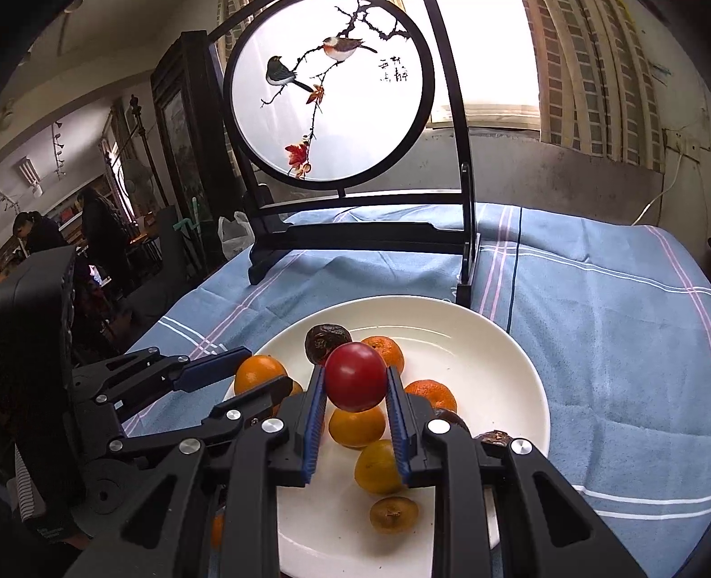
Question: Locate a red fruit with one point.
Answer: (355, 377)

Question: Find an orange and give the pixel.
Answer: (258, 371)

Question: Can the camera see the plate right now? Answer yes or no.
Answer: Yes

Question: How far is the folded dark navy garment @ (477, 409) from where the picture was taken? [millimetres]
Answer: No folded dark navy garment in view

